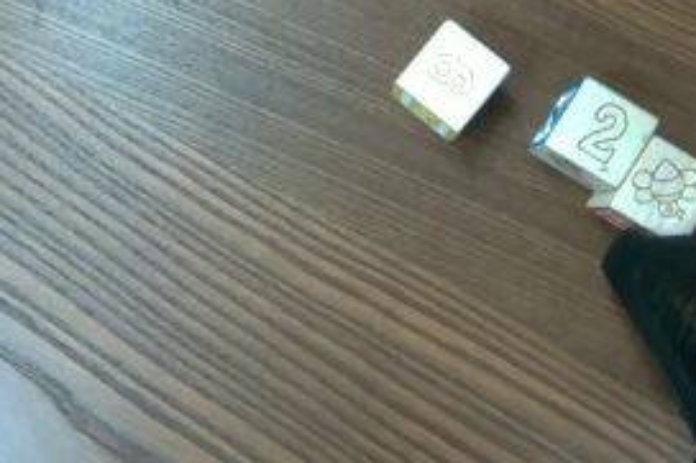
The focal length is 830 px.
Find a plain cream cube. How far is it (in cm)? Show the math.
Pixel: (597, 131)
Endpoints: (553, 110), (634, 160)
Apparent span = √((634 - 553)² + (160 - 110)²) = 95 px
True span ≈ 3.3 cm
Depth = focal length · true span / apparent span = 830 · 3.3 / 95 = 28.8 cm
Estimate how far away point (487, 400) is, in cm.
32.2
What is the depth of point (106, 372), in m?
0.333
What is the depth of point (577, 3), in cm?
32.3
